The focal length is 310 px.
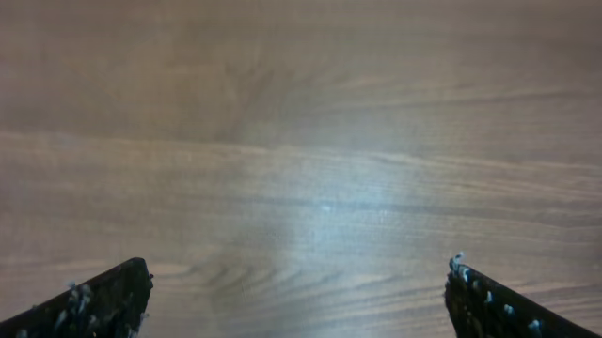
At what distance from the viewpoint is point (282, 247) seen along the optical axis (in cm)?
38.8

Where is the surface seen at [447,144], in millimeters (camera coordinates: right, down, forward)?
(209, -37, 437)

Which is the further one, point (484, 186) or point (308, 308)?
point (484, 186)

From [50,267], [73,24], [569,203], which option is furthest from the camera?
[73,24]

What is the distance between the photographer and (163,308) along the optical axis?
0.36m

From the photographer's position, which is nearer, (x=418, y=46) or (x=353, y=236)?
(x=353, y=236)

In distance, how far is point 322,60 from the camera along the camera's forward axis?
1.520 feet

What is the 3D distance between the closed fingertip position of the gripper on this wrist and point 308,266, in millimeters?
302

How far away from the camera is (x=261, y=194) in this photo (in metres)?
0.40

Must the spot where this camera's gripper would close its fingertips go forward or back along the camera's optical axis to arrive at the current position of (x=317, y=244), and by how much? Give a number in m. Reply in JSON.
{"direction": "forward", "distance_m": 0.296}

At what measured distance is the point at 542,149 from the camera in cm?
44.2

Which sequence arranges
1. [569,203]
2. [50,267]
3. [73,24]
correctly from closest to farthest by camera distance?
[50,267] < [569,203] < [73,24]

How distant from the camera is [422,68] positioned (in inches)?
18.45

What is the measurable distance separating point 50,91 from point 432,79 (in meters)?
0.56

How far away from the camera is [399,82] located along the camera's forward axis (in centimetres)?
46.0

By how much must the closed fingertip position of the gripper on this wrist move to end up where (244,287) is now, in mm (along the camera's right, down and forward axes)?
(-70, 111, 278)

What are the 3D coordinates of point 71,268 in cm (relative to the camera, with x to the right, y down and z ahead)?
(-28.1, 12.0, 36.8)

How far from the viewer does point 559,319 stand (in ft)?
0.20

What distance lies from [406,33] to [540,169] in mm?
284

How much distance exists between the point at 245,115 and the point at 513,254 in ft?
1.34

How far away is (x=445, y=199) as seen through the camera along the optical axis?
1.363 feet

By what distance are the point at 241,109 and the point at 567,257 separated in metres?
0.49

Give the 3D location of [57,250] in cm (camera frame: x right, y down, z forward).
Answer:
(-30.1, 10.0, 37.3)

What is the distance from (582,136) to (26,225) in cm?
77.6

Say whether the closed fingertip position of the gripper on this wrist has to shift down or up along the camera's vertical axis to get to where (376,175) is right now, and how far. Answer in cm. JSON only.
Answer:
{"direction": "up", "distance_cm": 2.6}

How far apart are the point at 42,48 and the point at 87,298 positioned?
0.54m

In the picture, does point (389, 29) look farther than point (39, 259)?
Yes
